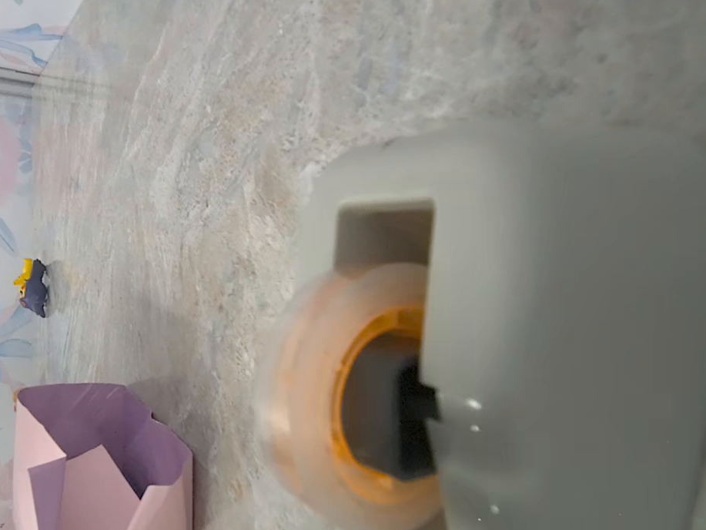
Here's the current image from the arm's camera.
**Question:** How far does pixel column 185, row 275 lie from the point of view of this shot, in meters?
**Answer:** The depth is 0.278 m.

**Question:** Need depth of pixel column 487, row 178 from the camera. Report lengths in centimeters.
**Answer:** 8.4 cm from the camera.

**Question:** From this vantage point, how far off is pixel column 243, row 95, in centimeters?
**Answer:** It's roughly 23.6 cm from the lens.

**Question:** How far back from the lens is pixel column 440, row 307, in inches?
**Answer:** It's about 3.4 in away.

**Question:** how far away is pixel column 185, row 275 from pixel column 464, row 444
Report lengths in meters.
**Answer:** Somewhere around 0.221 m.

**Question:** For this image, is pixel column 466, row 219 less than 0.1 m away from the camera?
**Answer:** yes

